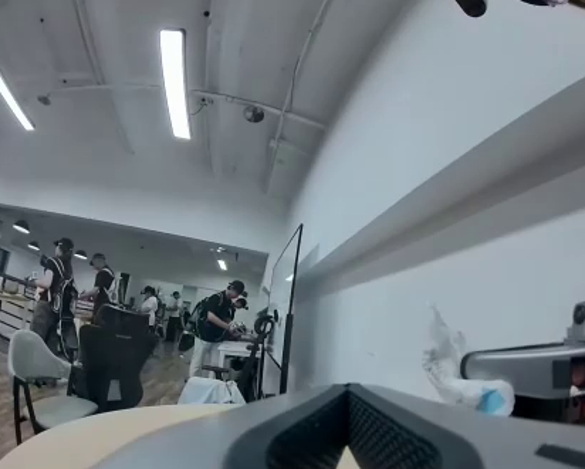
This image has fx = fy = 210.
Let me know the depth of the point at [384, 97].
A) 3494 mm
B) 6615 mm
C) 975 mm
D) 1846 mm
C
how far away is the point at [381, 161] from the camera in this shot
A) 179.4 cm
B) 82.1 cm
B
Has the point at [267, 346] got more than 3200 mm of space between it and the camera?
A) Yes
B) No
B
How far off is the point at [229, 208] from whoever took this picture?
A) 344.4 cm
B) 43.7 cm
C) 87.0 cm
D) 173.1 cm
A
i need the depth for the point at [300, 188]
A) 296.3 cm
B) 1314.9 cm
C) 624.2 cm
A
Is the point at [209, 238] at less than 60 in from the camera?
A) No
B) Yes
A
